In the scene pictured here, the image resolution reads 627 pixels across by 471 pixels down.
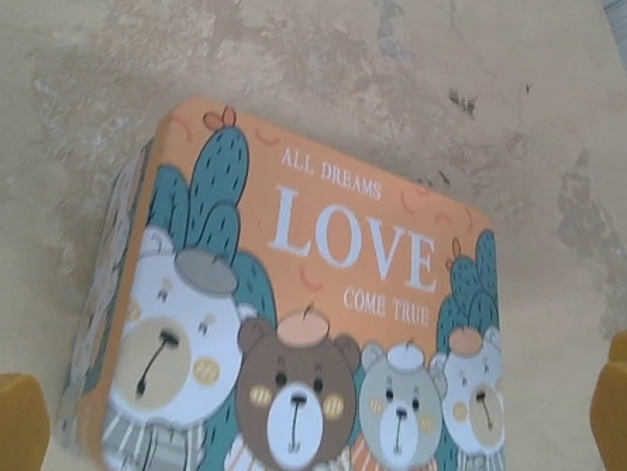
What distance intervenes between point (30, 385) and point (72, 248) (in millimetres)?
149

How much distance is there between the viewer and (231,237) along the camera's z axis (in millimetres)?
192

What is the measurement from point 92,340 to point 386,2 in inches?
12.37

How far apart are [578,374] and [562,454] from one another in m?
0.063

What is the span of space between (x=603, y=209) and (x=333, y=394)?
404 mm

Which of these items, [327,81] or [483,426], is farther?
[327,81]

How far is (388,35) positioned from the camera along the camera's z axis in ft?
1.256

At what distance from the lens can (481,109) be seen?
1.405 feet

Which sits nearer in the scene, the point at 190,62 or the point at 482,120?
the point at 190,62

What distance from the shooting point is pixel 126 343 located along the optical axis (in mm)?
163

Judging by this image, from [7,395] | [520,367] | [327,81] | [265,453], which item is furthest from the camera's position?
[520,367]

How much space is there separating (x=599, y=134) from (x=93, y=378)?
52.1 cm

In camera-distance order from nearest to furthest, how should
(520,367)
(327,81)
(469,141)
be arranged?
(327,81) < (520,367) < (469,141)

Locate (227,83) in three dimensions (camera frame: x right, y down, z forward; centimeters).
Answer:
(-4.7, -8.2, 29.5)

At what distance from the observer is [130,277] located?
0.172 meters

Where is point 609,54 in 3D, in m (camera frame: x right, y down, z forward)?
(0.331, -0.202, 0.601)

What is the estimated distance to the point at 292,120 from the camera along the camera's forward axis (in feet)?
1.032

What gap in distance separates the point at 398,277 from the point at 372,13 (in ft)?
0.746

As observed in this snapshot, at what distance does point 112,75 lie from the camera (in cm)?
25.7

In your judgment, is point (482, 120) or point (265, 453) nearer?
point (265, 453)

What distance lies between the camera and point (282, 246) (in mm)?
204

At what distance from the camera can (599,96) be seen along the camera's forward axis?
557 mm

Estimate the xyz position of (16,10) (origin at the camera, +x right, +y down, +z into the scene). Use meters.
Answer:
(-0.133, -0.100, 0.237)
